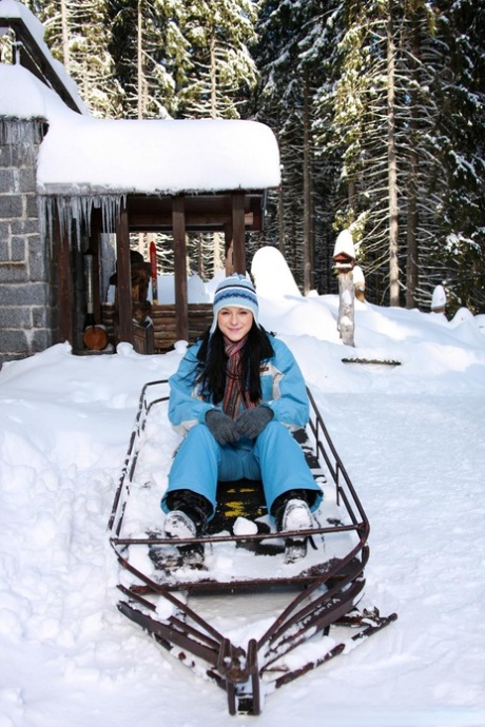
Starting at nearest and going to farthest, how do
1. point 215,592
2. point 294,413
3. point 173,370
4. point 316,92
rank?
point 215,592
point 294,413
point 173,370
point 316,92

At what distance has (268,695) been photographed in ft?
6.77

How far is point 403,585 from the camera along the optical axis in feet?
9.19

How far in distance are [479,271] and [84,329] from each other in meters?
11.9

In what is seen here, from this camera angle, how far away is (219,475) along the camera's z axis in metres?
3.37

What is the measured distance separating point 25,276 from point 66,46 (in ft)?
53.9

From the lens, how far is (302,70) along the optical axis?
21.8m

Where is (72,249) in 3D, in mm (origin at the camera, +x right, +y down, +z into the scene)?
(-2746, -1845, 9711)

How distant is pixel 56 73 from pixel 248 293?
864 cm

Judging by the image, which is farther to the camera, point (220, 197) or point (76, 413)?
point (220, 197)

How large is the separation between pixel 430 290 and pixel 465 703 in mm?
22500

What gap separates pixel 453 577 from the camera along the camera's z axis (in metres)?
2.87

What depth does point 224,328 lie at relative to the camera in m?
3.53

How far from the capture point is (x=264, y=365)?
3.54m

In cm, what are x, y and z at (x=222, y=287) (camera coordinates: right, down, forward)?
(-12, -45, 357)

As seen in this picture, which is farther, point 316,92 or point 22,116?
point 316,92

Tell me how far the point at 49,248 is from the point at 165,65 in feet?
67.6

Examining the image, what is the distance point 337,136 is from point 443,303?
299 inches

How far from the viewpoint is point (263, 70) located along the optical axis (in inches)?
947

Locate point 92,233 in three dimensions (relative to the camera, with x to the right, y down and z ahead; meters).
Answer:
(-2.71, -2.34, 10.84)

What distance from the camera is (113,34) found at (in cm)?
2270

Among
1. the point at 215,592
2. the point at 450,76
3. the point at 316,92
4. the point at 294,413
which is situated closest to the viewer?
the point at 215,592

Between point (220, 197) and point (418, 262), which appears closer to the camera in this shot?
point (220, 197)
